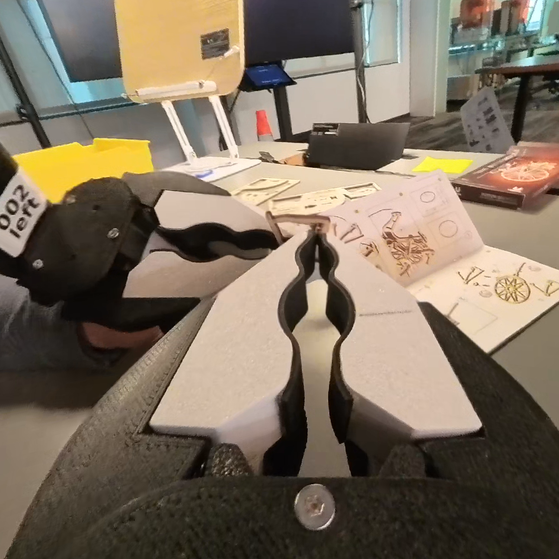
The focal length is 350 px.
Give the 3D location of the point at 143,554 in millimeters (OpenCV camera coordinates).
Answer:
(-17, 36, 50)

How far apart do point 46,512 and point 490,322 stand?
24.7 centimetres

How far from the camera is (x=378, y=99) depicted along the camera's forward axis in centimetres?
465.0

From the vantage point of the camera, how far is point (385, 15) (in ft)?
14.148

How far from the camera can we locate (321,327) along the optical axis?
26.0 centimetres

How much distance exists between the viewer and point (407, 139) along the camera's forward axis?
391.0 cm

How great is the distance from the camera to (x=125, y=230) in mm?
192

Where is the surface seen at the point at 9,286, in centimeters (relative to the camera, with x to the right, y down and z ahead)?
(-18.9, 0.3, 27.5)

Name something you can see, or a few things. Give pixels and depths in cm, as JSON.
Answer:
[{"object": "dark kit box", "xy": [519, 174], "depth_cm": 40.2}]

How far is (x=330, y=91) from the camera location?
406.4 cm

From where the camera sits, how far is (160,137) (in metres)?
3.060

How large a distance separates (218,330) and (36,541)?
0.151 feet

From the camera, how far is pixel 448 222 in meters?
0.309

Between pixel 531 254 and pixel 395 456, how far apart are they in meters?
0.313
